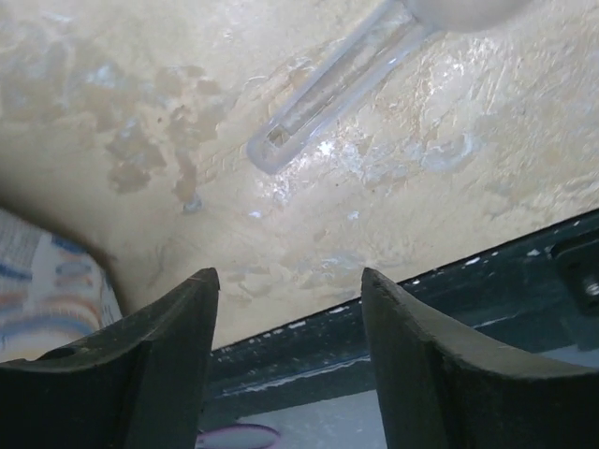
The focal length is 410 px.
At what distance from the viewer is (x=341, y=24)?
209 mm

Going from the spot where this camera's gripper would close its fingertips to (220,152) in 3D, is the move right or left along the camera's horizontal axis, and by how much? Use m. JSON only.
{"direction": "left", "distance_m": 0.048}

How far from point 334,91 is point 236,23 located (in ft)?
0.210

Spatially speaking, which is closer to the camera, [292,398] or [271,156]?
[271,156]

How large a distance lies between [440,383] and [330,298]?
0.885 ft

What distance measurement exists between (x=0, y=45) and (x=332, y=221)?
0.240 m

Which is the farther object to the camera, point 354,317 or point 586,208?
point 354,317

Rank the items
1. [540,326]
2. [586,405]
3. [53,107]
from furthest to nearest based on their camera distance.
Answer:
[540,326] → [53,107] → [586,405]

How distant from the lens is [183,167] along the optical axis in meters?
0.282

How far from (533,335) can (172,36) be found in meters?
0.326

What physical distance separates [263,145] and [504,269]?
186 millimetres

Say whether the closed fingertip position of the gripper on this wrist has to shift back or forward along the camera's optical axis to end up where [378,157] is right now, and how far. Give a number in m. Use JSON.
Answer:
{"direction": "forward", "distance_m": 0.104}

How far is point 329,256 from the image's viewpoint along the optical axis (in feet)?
1.017

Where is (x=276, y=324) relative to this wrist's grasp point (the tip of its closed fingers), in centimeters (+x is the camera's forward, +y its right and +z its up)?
(22.6, -1.7, -6.4)

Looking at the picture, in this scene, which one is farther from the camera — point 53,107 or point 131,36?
point 53,107

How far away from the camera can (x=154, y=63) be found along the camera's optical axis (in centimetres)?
23.9

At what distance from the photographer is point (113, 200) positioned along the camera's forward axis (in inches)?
12.34

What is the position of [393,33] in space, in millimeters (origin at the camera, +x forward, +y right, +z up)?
(207, 48, 97)

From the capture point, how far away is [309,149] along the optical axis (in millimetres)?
256

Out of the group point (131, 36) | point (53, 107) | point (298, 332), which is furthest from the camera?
point (298, 332)

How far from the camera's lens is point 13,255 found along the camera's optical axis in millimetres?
275

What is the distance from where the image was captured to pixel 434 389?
0.241 feet

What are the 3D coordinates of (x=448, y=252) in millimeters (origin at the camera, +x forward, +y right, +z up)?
(288, 105, -20)

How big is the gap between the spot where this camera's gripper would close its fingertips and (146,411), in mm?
76

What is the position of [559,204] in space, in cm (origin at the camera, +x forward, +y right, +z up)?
(25.0, 15.9, 1.2)

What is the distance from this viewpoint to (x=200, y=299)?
4.63 inches

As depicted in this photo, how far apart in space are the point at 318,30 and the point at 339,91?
0.034m
